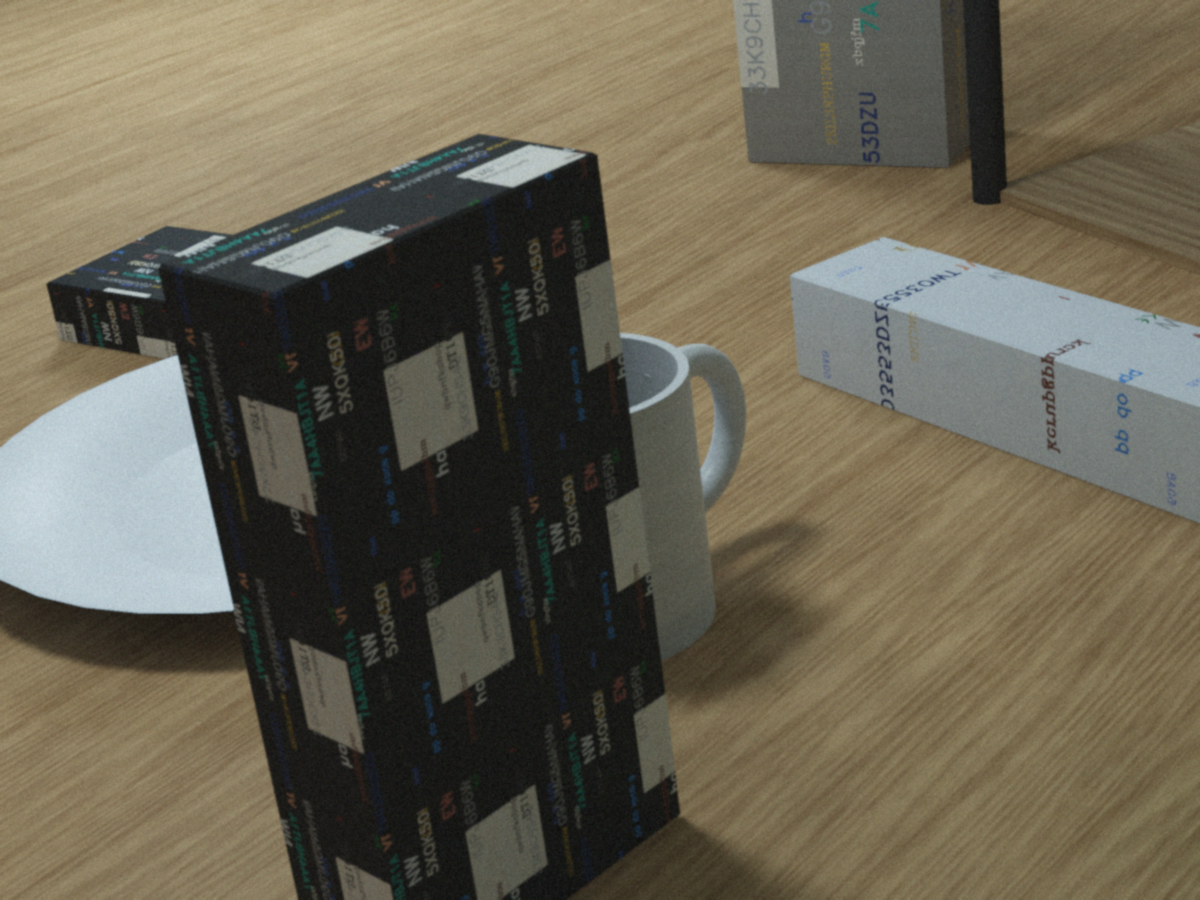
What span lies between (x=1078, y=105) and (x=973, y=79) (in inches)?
6.00

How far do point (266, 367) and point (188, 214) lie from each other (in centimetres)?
65.0

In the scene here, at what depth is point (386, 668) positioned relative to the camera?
45.7 cm

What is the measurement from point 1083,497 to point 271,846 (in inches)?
11.00

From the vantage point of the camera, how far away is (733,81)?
1.148m

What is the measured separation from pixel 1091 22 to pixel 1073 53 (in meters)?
0.060

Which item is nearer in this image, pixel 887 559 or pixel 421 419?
pixel 421 419

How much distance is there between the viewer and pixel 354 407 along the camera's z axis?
1.425 ft

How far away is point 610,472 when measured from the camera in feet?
1.630

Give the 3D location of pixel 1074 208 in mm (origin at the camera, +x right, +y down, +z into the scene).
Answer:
(198, -101, 894)

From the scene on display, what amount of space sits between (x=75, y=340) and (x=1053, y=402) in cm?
43.0

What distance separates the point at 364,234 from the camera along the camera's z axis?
438 millimetres

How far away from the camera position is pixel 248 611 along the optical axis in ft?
1.534

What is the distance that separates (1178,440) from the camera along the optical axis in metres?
0.644

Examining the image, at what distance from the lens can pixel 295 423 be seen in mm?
425

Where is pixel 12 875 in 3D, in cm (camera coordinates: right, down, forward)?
(-15.3, 11.1, 55.7)

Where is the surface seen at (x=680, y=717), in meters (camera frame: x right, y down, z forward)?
(0.022, 0.073, 0.587)

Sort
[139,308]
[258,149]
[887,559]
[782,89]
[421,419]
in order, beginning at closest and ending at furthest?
1. [421,419]
2. [887,559]
3. [139,308]
4. [782,89]
5. [258,149]

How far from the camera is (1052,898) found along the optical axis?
19.60 inches

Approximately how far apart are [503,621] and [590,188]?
0.323ft

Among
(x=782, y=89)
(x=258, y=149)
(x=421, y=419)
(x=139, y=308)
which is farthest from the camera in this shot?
(x=258, y=149)

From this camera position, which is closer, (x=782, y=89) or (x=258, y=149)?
(x=782, y=89)

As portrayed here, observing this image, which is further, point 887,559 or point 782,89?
point 782,89
